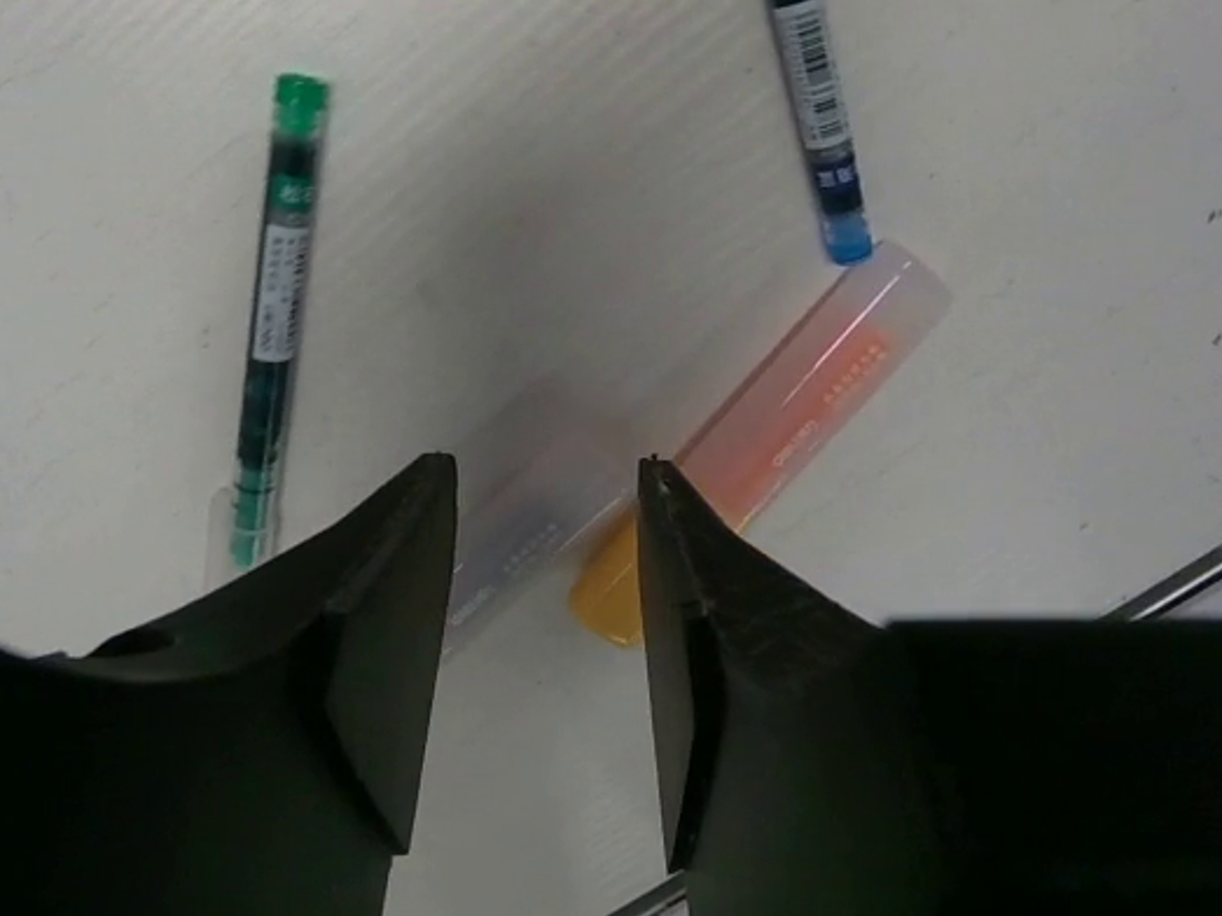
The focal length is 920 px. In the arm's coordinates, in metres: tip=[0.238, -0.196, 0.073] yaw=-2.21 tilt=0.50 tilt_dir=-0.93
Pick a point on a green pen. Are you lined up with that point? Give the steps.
Green pen: at (279, 309)
Going straight down, the gripper lands at: (511, 337)
Offset right in the image ~ -0.048 m
Offset up in the image ~ 0.011 m
Image right, in the arm's axes = (cos(yaw), sin(yaw)) = (cos(-2.21), sin(-2.21)) = (-0.597, -0.803)
Image up, in the arm's axes = (-sin(yaw), cos(yaw)) = (0.803, -0.597)
Move = offset right * image right + offset up * image up = -0.048 * (-0.597, -0.803) + 0.011 * (0.803, -0.597) = (0.037, 0.032) m
New position = tip + move = (0.238, -0.196) + (0.037, 0.032) = (0.275, -0.164) m
Distance to move = sqrt(0.037**2 + 0.032**2) = 0.049 m
Lined up (within 0.02 m)? 0.049 >= 0.02, so no
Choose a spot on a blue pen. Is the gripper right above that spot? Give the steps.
Blue pen: at (800, 29)
Going straight down, the gripper lands at: (511, 337)
Offset right in the image ~ 0.058 m
Offset up in the image ~ 0.066 m
Image right, in the arm's axes = (cos(yaw), sin(yaw)) = (cos(-2.21), sin(-2.21)) = (-0.597, -0.803)
Image up, in the arm's axes = (-sin(yaw), cos(yaw)) = (0.803, -0.597)
Move = offset right * image right + offset up * image up = 0.058 * (-0.597, -0.803) + 0.066 * (0.803, -0.597) = (0.018, -0.086) m
New position = tip + move = (0.238, -0.196) + (0.018, -0.086) = (0.256, -0.282) m
Distance to move = sqrt(0.018**2 + (-0.086)**2) = 0.088 m
Lined up (within 0.02 m)? 0.088 >= 0.02, so no
